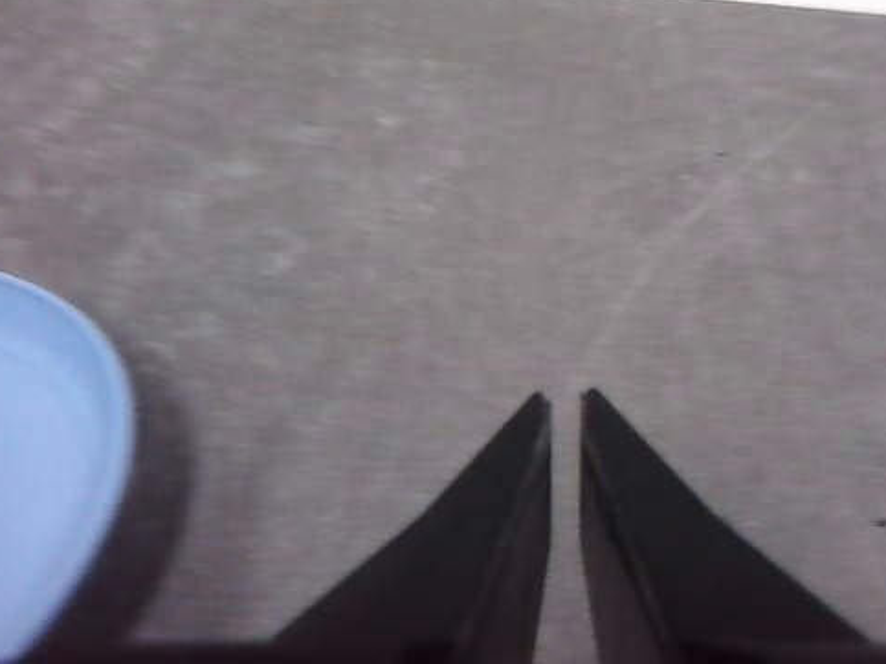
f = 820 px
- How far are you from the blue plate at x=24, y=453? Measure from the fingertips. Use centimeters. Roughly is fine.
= 20
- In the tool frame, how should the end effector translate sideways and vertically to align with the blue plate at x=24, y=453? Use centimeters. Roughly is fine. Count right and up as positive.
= [-16, -8]
